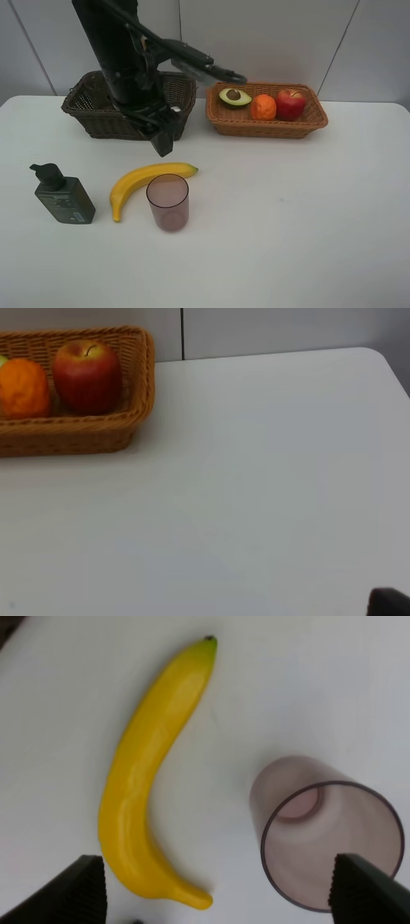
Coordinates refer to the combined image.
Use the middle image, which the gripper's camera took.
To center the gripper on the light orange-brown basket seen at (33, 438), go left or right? Left
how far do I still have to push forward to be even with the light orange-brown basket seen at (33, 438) 40.2 cm
